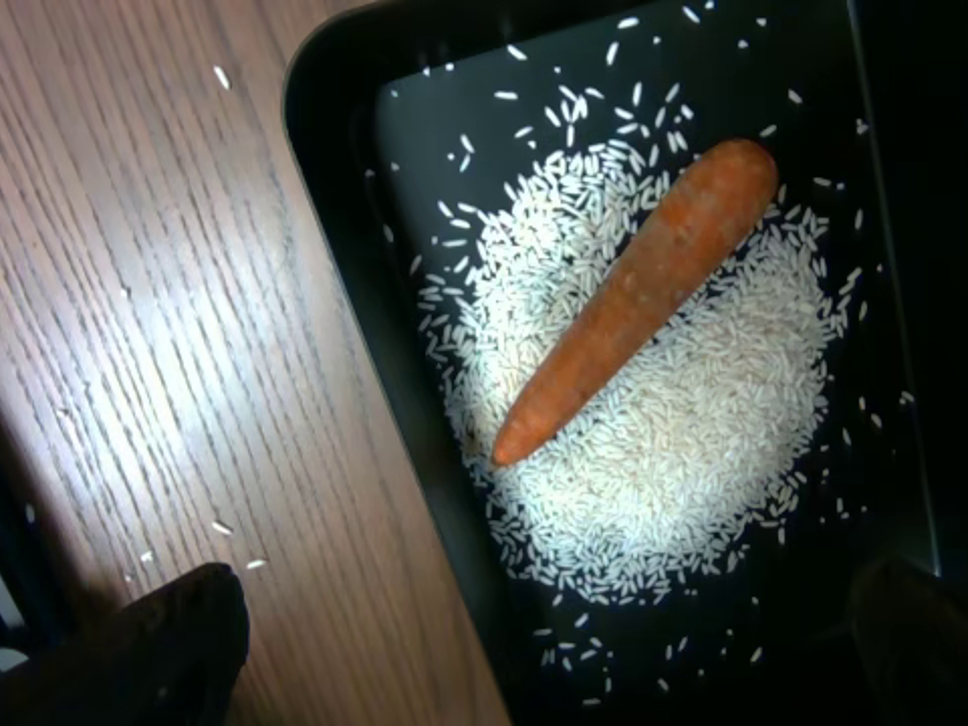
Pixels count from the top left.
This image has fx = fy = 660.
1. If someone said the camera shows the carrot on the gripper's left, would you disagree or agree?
disagree
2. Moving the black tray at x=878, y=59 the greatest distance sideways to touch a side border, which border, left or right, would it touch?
left
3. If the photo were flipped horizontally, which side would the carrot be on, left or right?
left
